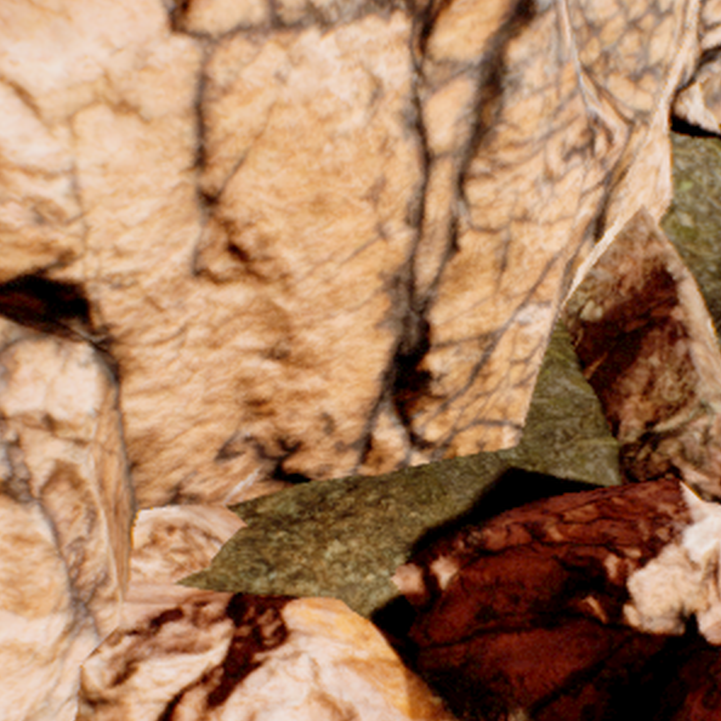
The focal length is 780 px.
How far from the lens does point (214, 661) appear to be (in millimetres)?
13686

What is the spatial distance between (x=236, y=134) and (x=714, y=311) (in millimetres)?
19416

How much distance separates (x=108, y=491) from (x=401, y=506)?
727 cm

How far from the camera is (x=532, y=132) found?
1422 centimetres

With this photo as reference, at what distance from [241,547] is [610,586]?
780 centimetres

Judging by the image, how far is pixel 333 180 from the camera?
12930mm

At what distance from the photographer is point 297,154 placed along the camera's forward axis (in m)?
12.4

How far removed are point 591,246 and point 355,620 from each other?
10.8m

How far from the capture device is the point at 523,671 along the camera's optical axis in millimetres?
13899

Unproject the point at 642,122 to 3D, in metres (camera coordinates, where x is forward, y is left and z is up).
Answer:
(17.07, -6.10, 4.97)

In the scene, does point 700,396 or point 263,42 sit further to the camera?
point 700,396

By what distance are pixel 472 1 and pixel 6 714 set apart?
1294 cm

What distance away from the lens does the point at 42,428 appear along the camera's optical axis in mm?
12337

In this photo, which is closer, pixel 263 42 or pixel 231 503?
pixel 263 42

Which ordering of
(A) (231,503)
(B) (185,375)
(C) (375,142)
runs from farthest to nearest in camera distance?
(A) (231,503) → (B) (185,375) → (C) (375,142)

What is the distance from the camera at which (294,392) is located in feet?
52.5

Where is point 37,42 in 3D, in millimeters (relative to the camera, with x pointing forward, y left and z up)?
(10375, 3641, 3544)

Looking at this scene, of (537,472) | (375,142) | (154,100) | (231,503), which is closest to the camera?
(154,100)

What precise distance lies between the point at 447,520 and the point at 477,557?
5.62 ft

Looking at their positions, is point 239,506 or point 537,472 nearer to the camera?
point 239,506

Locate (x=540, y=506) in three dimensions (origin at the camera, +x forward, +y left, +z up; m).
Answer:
(18.46, -4.46, -3.62)

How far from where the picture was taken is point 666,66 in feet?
56.0

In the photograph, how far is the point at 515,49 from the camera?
13.0 m
